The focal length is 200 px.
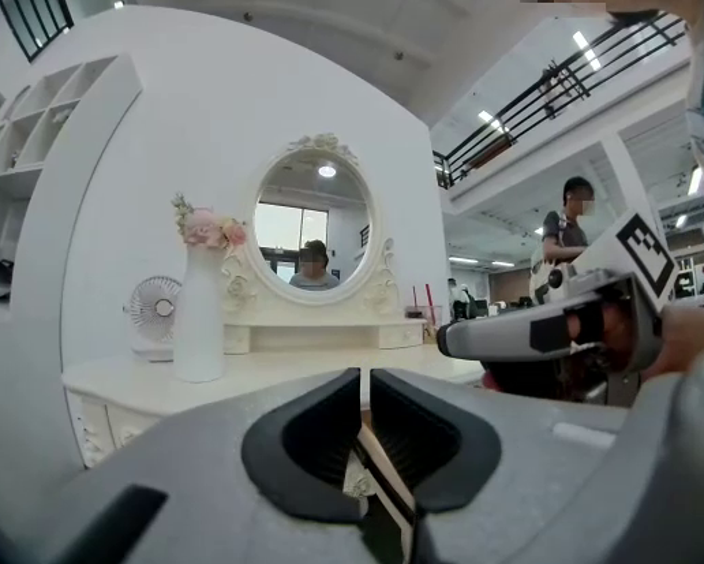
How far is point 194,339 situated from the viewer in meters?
0.294

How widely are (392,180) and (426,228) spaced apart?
0.906 feet

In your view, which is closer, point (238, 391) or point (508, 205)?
point (238, 391)

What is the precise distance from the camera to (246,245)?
62.4cm

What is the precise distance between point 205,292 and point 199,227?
0.113m

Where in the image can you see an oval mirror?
(314, 230)

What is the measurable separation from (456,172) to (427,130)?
10.041 ft

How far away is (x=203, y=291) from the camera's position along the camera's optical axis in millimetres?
314

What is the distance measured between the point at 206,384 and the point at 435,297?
0.866 metres

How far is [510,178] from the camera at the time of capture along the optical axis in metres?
2.123

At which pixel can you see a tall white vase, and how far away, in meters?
(199, 320), 0.304 meters

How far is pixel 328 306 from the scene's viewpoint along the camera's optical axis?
0.705 meters

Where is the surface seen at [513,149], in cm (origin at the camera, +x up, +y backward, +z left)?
(170.9, -192.3, -209.7)

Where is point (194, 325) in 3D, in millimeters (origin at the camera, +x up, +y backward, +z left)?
(-75, -297, 261)

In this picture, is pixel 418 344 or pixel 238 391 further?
pixel 418 344

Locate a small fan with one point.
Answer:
[152, 314]

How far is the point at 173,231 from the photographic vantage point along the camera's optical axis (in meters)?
0.405

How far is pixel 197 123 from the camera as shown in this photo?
0.594m

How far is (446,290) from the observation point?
0.923m
